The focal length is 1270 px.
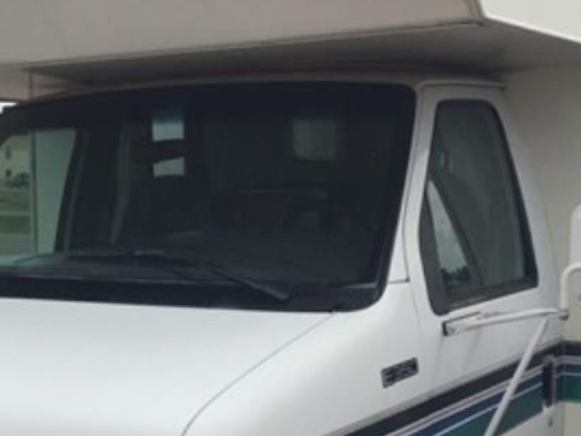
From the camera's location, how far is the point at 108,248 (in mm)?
4035

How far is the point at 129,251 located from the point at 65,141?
73 centimetres

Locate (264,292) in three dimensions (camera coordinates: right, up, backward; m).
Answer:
(-0.07, -0.20, -3.46)

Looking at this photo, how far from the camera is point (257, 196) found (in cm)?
395

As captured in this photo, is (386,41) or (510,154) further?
(510,154)

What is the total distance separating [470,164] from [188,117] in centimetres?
94

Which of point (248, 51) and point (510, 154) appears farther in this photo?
point (510, 154)

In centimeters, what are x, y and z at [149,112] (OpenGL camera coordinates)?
(-48, 36, -433)

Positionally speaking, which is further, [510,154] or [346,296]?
[510,154]

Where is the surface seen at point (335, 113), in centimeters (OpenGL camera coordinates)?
(14, 33, -400)

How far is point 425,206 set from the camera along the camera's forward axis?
382 centimetres

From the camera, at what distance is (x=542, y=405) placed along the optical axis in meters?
4.49

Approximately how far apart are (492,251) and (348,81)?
2.46 ft

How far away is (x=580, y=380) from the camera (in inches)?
185

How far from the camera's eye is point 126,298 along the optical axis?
3.61 m

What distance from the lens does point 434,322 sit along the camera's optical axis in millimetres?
3674

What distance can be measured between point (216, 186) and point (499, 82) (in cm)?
124

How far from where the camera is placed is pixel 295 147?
13.2 ft

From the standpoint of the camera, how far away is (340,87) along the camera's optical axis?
4.05m

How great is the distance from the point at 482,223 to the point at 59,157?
1.48m

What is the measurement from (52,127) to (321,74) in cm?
105
